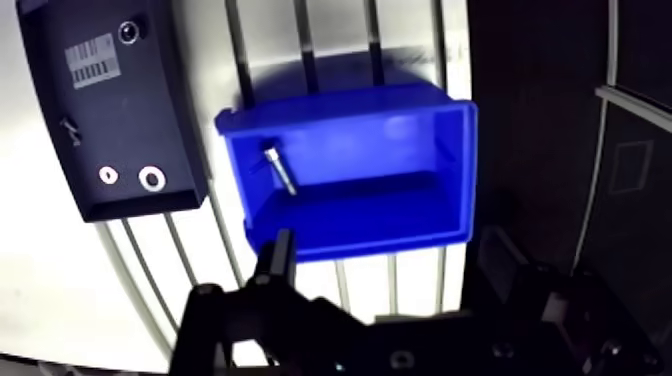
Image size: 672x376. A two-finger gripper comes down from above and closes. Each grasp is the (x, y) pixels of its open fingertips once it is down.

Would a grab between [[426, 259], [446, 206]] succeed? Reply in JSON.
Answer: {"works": false, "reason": "finger_hits_object"}

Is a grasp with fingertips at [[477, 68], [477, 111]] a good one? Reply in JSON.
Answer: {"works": false, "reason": "slips"}

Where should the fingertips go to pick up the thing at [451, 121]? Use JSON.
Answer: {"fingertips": [[396, 78], [401, 121]]}

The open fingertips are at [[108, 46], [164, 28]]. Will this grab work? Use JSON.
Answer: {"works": false, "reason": "blocked"}

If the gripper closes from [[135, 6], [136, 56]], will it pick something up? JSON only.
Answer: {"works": true}

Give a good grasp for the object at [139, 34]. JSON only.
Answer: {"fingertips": [[131, 7], [137, 55]]}

